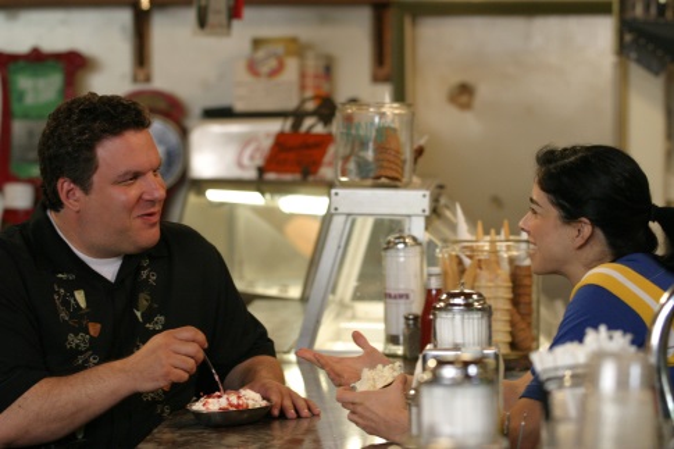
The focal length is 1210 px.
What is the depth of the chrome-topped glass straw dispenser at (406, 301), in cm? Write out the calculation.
Opposite edges: (399, 233), (401, 355)
Physical span ~ 38.3 cm
Span in pixels = sqrt((401 - 399)**2 + (355 - 233)**2) = 122 px
Depth = focal length * physical span / span in pixels = 1210 * 38.3 / 122 = 379.9 cm
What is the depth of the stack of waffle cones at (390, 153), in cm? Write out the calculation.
Opposite edges: (389, 126), (389, 180)
Physical span ~ 17.9 cm
Span in pixels = 180 - 126 = 54 px
Depth = focal length * physical span / span in pixels = 1210 * 17.9 / 54 = 401.1 cm
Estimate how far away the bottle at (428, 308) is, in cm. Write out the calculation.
Opposite edges: (433, 266), (423, 350)
Physical span ~ 25.3 cm
Span in pixels = sqrt((433 - 423)**2 + (350 - 266)**2) = 85 px
Depth = focal length * physical span / span in pixels = 1210 * 25.3 / 85 = 360.2 cm
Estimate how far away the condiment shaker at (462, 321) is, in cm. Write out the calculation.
Opposite edges: (461, 286), (461, 347)
Physical span ~ 13.2 cm
Span in pixels = 347 - 286 = 61 px
Depth = focal length * physical span / span in pixels = 1210 * 13.2 / 61 = 261.8 cm
